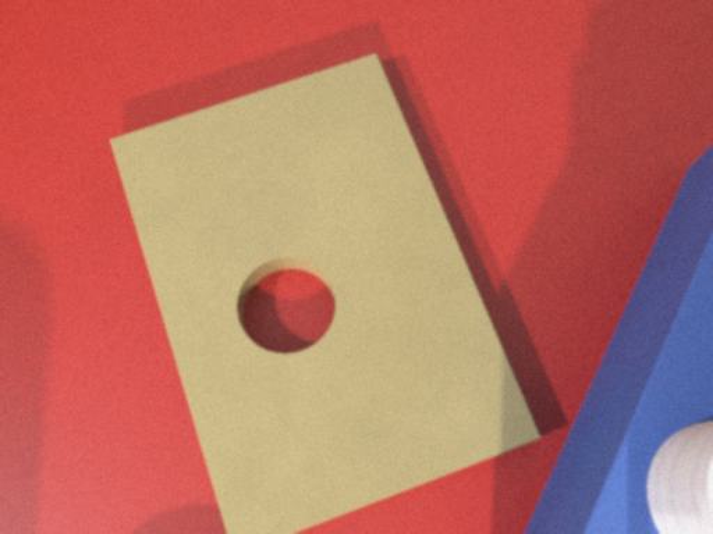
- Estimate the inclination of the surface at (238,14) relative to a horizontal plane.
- 0 deg
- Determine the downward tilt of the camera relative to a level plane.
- 73 deg
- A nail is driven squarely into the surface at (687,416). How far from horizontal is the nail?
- 89 deg
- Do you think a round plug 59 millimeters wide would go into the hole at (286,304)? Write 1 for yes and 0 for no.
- 0
